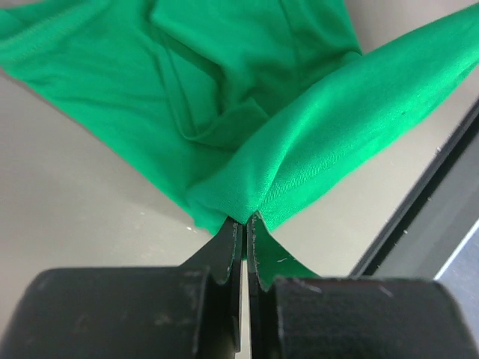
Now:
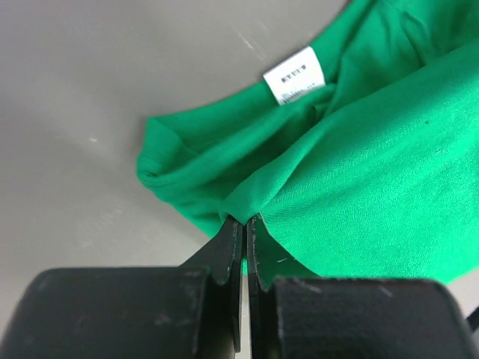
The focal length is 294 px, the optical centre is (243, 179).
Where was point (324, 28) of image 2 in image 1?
out of view
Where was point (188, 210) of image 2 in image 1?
[45, 90]
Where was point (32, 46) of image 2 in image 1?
out of view
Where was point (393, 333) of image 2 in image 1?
on the gripper
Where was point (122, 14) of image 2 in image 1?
out of view
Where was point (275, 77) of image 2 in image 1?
out of view
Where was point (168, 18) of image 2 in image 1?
out of view
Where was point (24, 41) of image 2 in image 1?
out of view
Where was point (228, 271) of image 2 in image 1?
on the gripper
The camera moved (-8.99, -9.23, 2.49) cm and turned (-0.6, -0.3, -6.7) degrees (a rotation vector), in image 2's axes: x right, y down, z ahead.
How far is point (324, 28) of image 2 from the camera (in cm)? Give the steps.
Match in image 1: out of view, so can't triangulate
Depth ≈ 16.3 cm
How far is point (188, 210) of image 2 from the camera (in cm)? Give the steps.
Match in image 1: (45, 90)
Lens distortion: small
Without the rotation = (45, 90) rotated by (0.6, 0.3, 6.7) degrees = (58, 65)
Disparity in y = 65 - 210 = -145 px
Pixels from centre = 65 - 179 = -114 px
Depth = (focal length * move down - pixels from centre * move ahead) / disparity = (294 * (-9.23) - (-114) * 2.49) / (-145) = (-2713.62 - (-283.86)) / (-145) = -2429.76 / (-145) = 16.8 cm
